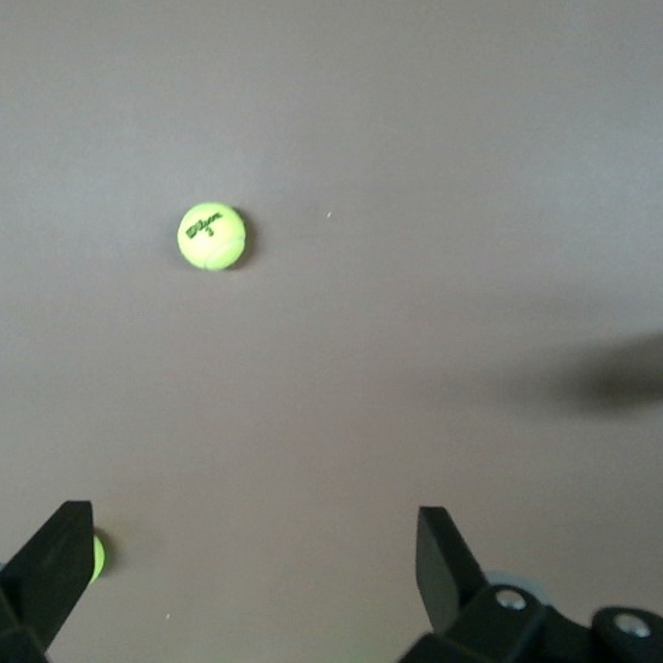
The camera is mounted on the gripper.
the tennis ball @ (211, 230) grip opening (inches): 3
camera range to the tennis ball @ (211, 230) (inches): 21
